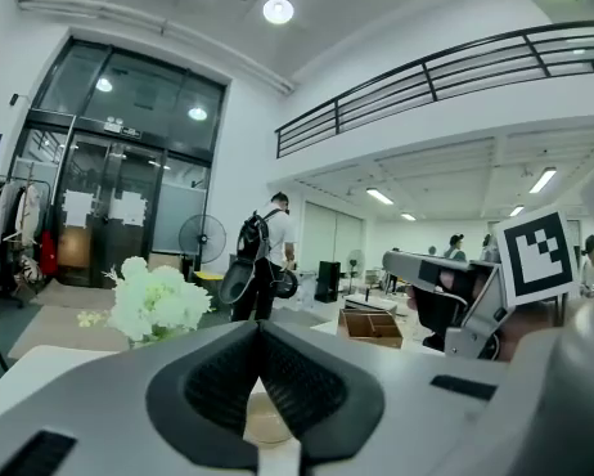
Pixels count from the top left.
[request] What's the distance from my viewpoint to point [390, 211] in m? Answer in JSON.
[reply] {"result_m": 7.07}
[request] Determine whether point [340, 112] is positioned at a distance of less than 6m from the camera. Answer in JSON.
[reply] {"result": true}
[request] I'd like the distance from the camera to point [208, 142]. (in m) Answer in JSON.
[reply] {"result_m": 3.74}
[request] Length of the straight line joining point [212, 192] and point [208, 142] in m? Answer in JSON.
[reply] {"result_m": 1.26}
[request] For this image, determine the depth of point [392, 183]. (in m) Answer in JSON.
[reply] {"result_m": 4.41}
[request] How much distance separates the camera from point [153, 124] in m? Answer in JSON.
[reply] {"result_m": 2.85}
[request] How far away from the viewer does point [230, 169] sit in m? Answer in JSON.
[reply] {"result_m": 3.83}
